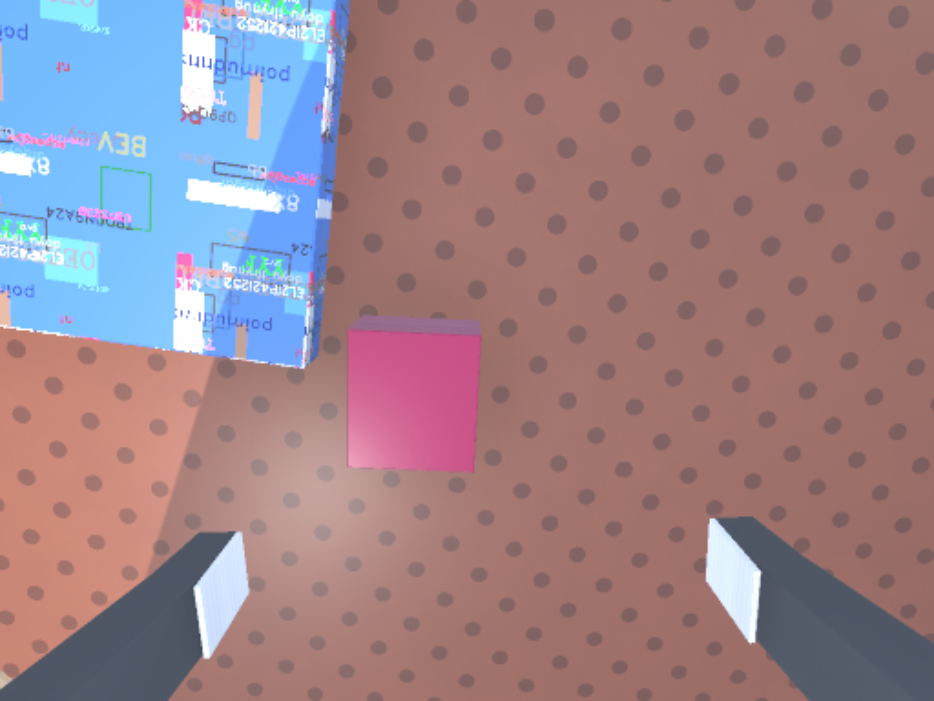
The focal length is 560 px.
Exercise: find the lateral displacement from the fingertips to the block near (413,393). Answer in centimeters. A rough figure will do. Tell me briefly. 2 cm left, approximately.
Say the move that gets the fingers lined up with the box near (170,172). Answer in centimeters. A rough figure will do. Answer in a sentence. Adjust 11 cm left and 9 cm up.
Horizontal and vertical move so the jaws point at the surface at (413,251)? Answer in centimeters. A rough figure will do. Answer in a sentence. Move 2 cm left and 6 cm up to align with the surface at (413,251).
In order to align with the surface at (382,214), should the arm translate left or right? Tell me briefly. Going by the photo, left.
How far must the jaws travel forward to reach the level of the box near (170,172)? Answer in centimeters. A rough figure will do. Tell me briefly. Something like 9 cm.
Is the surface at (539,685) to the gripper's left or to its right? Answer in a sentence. Pretty sure it's right.
